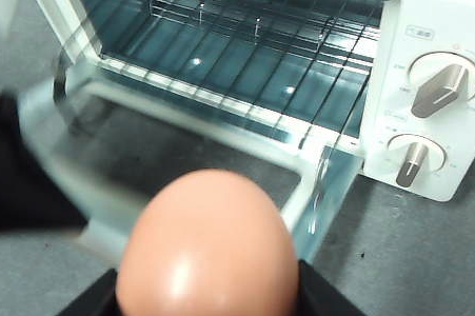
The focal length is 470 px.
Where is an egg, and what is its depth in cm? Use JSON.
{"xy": [209, 278], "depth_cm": 9.3}
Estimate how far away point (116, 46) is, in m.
0.481
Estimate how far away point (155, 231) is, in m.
0.103
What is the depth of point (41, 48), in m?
0.556
